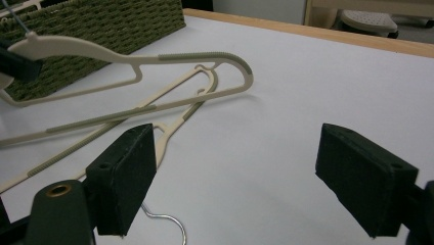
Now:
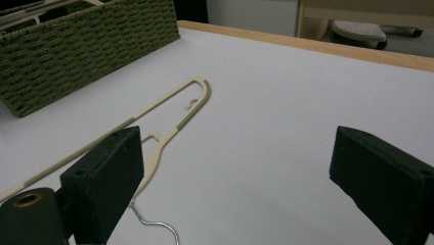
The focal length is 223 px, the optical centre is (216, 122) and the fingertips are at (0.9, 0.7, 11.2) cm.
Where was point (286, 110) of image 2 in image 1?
[295, 101]
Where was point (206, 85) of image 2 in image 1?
[213, 74]
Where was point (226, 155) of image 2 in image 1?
[234, 147]
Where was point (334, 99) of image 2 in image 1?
[346, 89]
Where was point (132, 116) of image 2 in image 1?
[137, 106]
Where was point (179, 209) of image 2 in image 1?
[186, 202]
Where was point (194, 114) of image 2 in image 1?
[201, 104]
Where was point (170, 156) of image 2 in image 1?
[176, 147]
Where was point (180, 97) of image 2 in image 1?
[186, 86]
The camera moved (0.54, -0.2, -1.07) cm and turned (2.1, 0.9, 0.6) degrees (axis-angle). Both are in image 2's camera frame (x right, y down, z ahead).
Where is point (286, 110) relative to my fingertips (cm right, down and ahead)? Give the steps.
In image 1: (295, 101)
Lens distortion: small
Without the rotation = (295, 101) rotated by (-2.1, -0.9, -0.6) degrees = (291, 109)
Shift in x = 291 - 286 = 5 px, too small to triangulate
Depth by eye: about 30.1 cm
Right of the camera = (x - centre x) * depth / focal length = (286 - 216) * 30.1 / 223 = 9.4 cm
Down from the camera = (y - centre y) * depth / focal length = (110 - 122) * 30.1 / 223 = -1.6 cm
From the fingertips = (right, down, depth) - fingertips = (9.4, -1.6, 30.1) - (0.9, 0.7, 11.2) = (8.5, -2.3, 18.9) cm
Between the fingers? no
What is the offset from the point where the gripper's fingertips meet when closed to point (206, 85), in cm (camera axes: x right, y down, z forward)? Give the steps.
In image 1: (213, 74)
Lens distortion: small
Without the rotation = (213, 74) rotated by (-2.1, -0.9, -0.6) degrees = (209, 83)
Shift in x = 209 - 206 = 3 px, too small to triangulate
Depth by eye: about 36.8 cm
Right of the camera = (x - centre x) * depth / focal length = (206 - 216) * 36.8 / 223 = -1.7 cm
Down from the camera = (y - centre y) * depth / focal length = (85 - 122) * 36.8 / 223 = -6.1 cm
From the fingertips = (right, down, depth) - fingertips = (-1.7, -6.1, 36.8) - (0.9, 0.7, 11.2) = (-2.6, -6.8, 25.6) cm
Between the fingers? no
